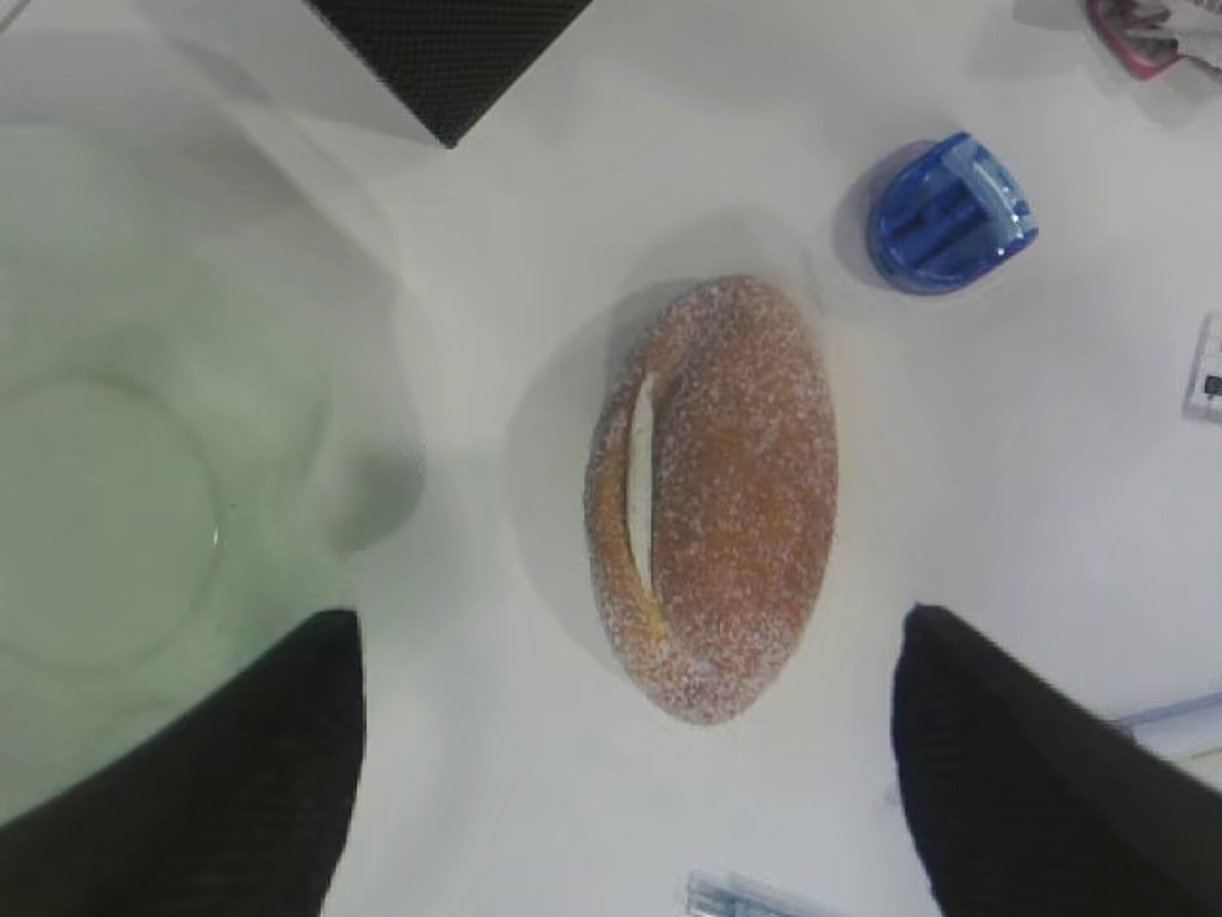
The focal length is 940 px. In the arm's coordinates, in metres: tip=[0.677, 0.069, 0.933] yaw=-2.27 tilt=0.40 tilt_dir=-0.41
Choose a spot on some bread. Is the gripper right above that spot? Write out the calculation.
Bread: pixel (707, 610)
Going straight down, the gripper lands at: (672, 570)
Offset right in the image ≈ 0.008 m
Offset up in the image ≈ -0.009 m
Image right, in the arm's axes = (cos(yaw), sin(yaw)) = (cos(-2.27), sin(-2.27)) = (-0.644, -0.765)
Image up, in the arm's axes = (-sin(yaw), cos(yaw)) = (0.765, -0.644)
Move = offset right * image right + offset up * image up = 0.008 * (-0.644, -0.765) + (-0.009) * (0.765, -0.644) = (-0.012, 0.000) m
Goal = tip + move = (0.677, 0.069) + (-0.012, 0.000) = (0.665, 0.069) m
Length of the move = sqrt((-0.012)^2 + 0.000^2) = 0.012 m
Lined up (within 0.02 m)? 0.012 < 0.02, so yes
